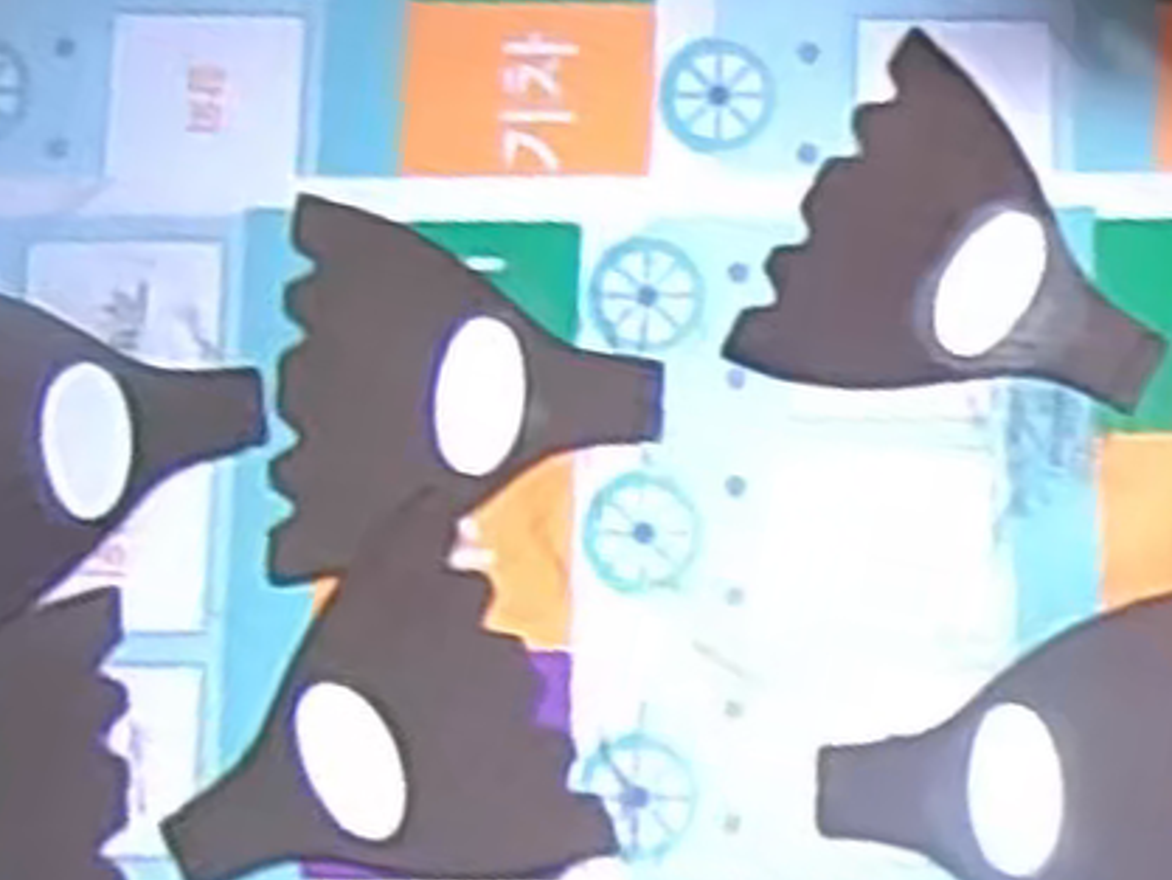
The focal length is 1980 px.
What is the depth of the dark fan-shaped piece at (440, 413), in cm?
63.1
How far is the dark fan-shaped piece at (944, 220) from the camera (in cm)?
63.0
